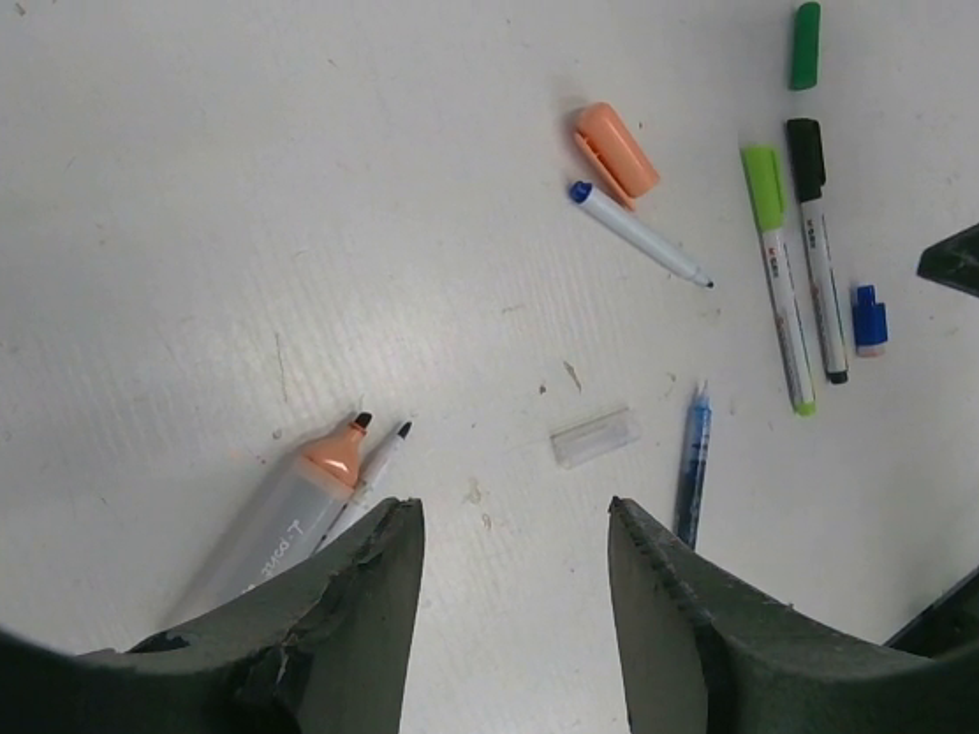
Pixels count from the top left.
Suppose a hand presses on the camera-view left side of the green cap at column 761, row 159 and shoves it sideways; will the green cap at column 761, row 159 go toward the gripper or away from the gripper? away from the gripper
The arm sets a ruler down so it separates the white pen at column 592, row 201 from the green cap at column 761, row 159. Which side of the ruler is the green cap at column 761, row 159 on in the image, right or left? right
